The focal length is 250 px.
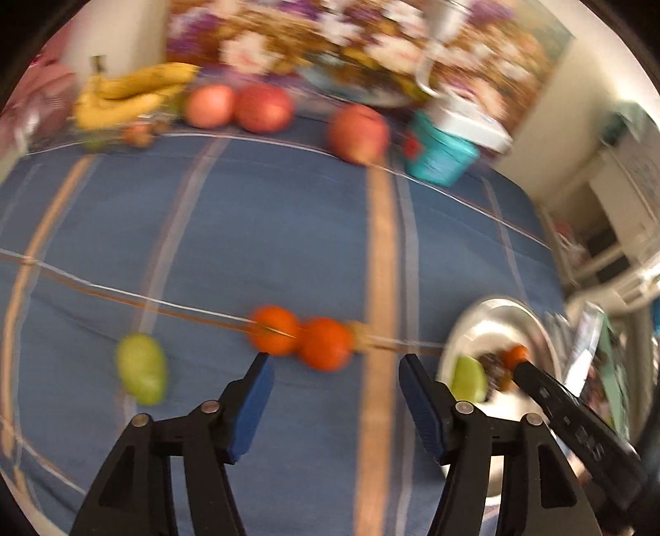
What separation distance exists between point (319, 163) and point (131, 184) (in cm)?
22.5

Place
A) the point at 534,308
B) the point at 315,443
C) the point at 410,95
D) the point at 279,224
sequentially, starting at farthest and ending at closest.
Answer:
1. the point at 534,308
2. the point at 410,95
3. the point at 279,224
4. the point at 315,443

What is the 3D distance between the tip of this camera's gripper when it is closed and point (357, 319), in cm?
8.6

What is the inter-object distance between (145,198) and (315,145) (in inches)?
8.33

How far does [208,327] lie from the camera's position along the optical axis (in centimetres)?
17.9

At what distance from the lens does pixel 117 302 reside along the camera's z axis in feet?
0.524

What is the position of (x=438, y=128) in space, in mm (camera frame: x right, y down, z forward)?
(126, -195, 243)

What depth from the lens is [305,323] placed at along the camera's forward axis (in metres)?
0.201

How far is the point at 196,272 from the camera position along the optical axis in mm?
191

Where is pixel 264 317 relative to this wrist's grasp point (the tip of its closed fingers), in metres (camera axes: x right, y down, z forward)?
(-0.048, -0.016, 0.041)

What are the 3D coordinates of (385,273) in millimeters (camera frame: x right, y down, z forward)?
(48, -16, 234)

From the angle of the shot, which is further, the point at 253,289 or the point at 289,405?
the point at 253,289

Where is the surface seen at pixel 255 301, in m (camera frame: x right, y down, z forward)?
(-0.063, 0.009, 0.196)

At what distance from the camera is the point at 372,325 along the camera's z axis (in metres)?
0.216

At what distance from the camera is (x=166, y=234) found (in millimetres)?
194

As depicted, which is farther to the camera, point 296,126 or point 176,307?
point 296,126

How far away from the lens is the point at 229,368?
0.566ft

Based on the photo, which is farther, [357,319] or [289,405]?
[357,319]

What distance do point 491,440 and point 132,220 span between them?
304 millimetres

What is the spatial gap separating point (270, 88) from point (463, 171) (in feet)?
1.095

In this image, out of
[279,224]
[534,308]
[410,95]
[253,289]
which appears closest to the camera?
[253,289]

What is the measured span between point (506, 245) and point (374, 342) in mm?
279

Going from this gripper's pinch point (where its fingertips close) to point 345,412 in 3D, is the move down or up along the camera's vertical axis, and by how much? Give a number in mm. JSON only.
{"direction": "down", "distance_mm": 62}

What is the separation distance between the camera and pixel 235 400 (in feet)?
0.253

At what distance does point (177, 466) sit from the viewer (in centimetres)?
12.9

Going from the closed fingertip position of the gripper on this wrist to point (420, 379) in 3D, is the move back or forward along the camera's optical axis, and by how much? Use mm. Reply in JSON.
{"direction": "back", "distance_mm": 40}

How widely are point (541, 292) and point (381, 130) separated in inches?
13.74
